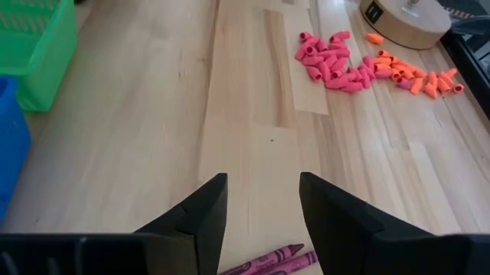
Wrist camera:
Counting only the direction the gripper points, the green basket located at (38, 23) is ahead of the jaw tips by 15.3 cm.
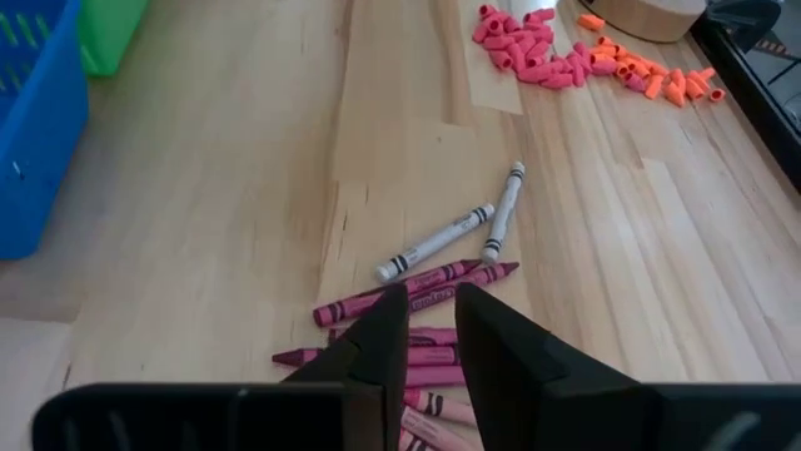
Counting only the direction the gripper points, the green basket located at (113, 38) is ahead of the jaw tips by 13.5 cm.
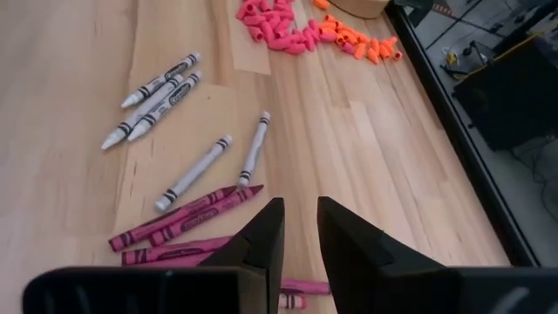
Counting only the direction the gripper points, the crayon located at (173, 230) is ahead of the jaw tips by 6.1 cm.
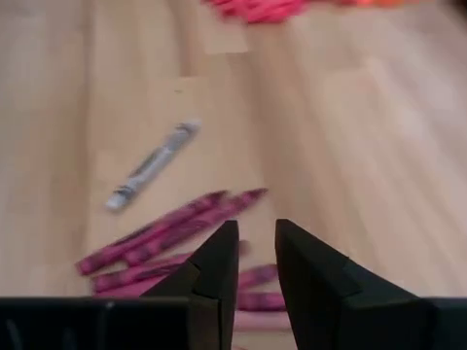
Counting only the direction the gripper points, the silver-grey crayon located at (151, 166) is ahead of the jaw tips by 9.8 cm.
